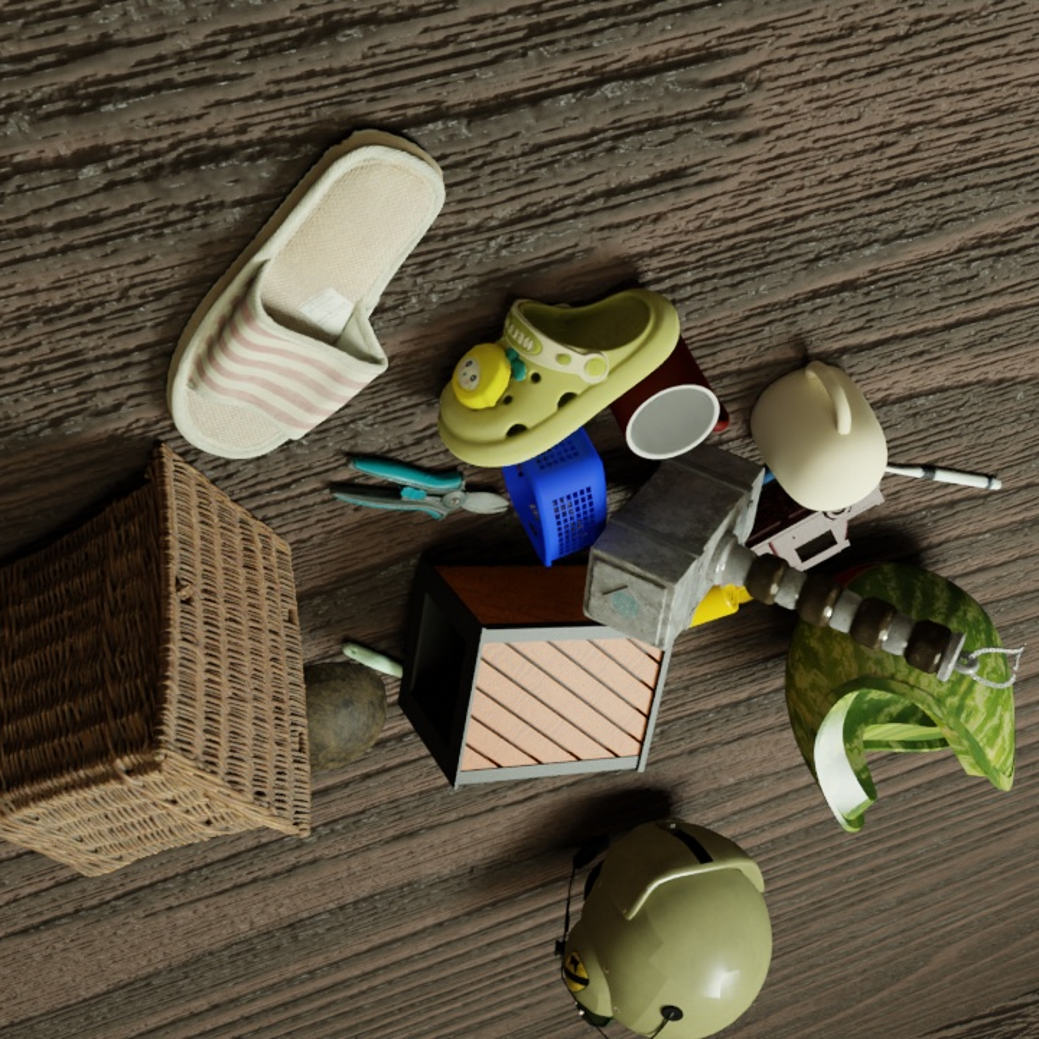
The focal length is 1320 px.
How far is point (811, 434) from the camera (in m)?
1.04
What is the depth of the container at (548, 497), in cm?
101.7
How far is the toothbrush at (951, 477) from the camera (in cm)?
126.2
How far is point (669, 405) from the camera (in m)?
0.96
